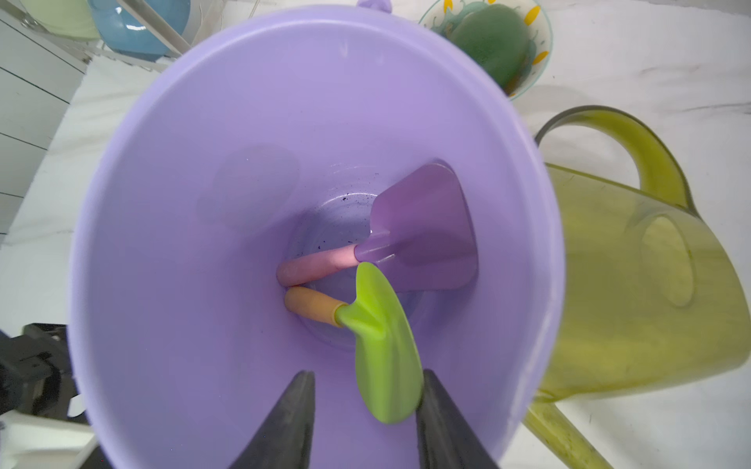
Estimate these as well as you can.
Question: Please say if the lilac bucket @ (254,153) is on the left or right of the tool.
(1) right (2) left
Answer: (2)

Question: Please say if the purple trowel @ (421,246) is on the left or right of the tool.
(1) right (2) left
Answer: (1)

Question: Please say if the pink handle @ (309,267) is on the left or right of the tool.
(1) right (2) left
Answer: (2)

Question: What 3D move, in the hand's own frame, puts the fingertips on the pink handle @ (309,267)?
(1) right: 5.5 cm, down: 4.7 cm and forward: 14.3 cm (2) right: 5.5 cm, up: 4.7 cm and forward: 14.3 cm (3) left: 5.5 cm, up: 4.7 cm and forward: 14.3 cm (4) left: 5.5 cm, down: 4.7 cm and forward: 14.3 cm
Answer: (4)

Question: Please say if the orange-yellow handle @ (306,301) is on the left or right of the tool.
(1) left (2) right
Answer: (1)

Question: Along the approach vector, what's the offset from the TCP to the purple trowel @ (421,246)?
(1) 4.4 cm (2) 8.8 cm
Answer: (2)

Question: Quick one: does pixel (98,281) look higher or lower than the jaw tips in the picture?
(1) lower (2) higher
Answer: (2)

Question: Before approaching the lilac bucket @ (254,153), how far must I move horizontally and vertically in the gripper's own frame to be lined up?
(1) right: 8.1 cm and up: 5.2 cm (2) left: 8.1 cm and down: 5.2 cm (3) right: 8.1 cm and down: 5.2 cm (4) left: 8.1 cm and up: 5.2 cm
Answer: (4)

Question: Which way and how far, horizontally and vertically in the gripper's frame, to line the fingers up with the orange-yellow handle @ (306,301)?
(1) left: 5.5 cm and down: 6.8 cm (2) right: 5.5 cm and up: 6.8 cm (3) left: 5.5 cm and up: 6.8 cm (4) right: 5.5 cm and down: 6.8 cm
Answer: (1)

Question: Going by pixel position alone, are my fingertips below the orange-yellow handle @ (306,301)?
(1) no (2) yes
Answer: (2)

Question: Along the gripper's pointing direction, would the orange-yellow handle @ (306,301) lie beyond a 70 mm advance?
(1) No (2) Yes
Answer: (2)

